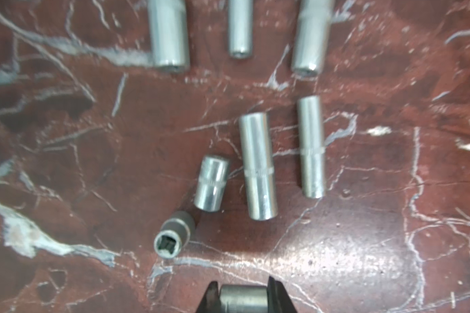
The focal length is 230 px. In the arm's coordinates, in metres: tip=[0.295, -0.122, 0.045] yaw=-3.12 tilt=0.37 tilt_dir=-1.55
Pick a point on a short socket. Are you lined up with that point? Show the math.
Short socket: at (243, 309)
Where the gripper would land: (244, 290)
Error right in the image ≈ 0.000 m
Error up in the image ≈ -0.003 m
Image right, in the arm's axes = (cos(yaw), sin(yaw)) = (cos(-3.12), sin(-3.12)) = (-1.000, -0.022)
Image up, in the arm's axes = (-sin(yaw), cos(yaw)) = (0.022, -1.000)
Move = error right × image right + error up × image up = 0.000 × (-1.000, -0.022) + (-0.003) × (0.022, -1.000) = (0.000, 0.003) m
Target = tip + move = (0.295, -0.122) + (0.000, 0.003) = (0.295, -0.119) m
Length of the move = √(0.000² + 0.003²) = 0.003 m
Lined up (within 0.02 m)? 0.003 < 0.02, so yes
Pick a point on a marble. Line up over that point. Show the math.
Marble: at (413, 240)
Where the gripper would land: (244, 290)
Error right in the image ≈ 0.092 m
Error up in the image ≈ 0.006 m
Image right, in the arm's axes = (cos(yaw), sin(yaw)) = (cos(-3.12), sin(-3.12)) = (-1.000, -0.022)
Image up, in the arm's axes = (-sin(yaw), cos(yaw)) = (0.022, -1.000)
Move = error right × image right + error up × image up = 0.092 × (-1.000, -0.022) + 0.006 × (0.022, -1.000) = (-0.092, -0.008) m
Target = tip + move = (0.295, -0.122) + (-0.092, -0.008) = (0.203, -0.130) m
Length of the move = √((-0.092)² + (-0.008)²) = 0.092 m
Lined up to begin with (within 0.02 m)? 0.092 ≥ 0.02, so no
